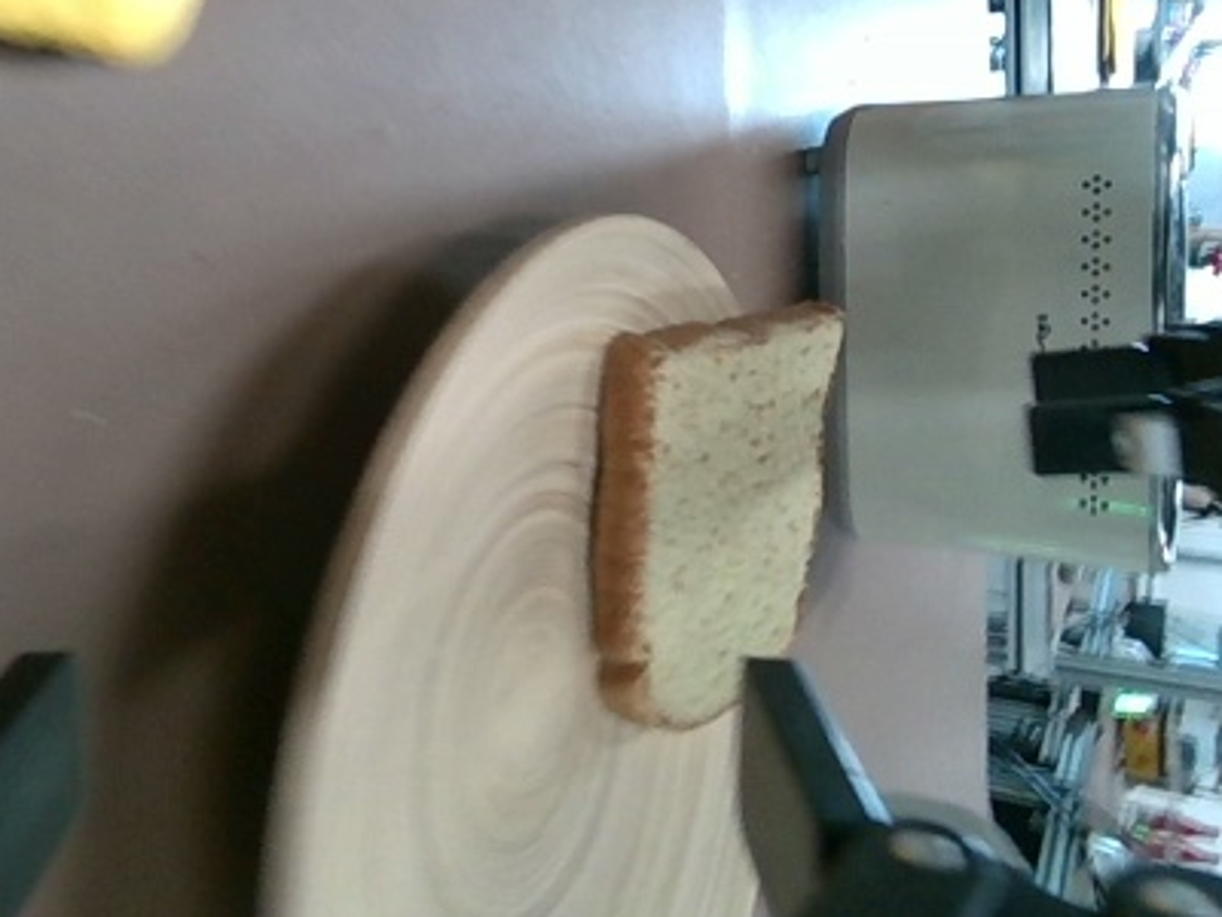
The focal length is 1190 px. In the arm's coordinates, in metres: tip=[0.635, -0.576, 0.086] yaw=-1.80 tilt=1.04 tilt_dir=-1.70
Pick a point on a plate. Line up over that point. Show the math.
Plate: at (484, 839)
Spot straight below the gripper: (11, 645)
Error right in the picture ≈ 0.112 m
Error up in the picture ≈ -0.074 m
Picture right, in the arm's axes = (cos(yaw), sin(yaw)) = (cos(-1.80), sin(-1.80)) = (-0.227, -0.974)
Picture up, in the arm's axes = (-sin(yaw), cos(yaw)) = (0.974, -0.227)
Move = error right · picture right + error up · picture up = 0.112 · (-0.227, -0.974) + (-0.074) · (0.974, -0.227) = (-0.098, -0.092) m
Goal = tip + move = (0.635, -0.576) + (-0.098, -0.092) = (0.537, -0.668) m
Length of the move = √((-0.098)² + (-0.092)²) = 0.134 m
Already lined up (within 0.02 m)? 0.134 ≥ 0.02, so no
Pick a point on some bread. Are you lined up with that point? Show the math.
Bread: at (713, 408)
Spot straight below the gripper: (11, 645)
Error right in the picture ≈ 0.194 m
Error up in the picture ≈ 0.025 m
Picture right, in the arm's axes = (cos(yaw), sin(yaw)) = (cos(-1.80), sin(-1.80)) = (-0.227, -0.974)
Picture up, in the arm's axes = (-sin(yaw), cos(yaw)) = (0.974, -0.227)
Move = error right · picture right + error up · picture up = 0.194 · (-0.227, -0.974) + 0.025 · (0.974, -0.227) = (-0.020, -0.195) m
Goal = tip + move = (0.635, -0.576) + (-0.020, -0.195) = (0.615, -0.771) m
Length of the move = √((-0.020)² + (-0.195)²) = 0.196 m
Lined up (within 0.02 m)? 0.196 ≥ 0.02, so no
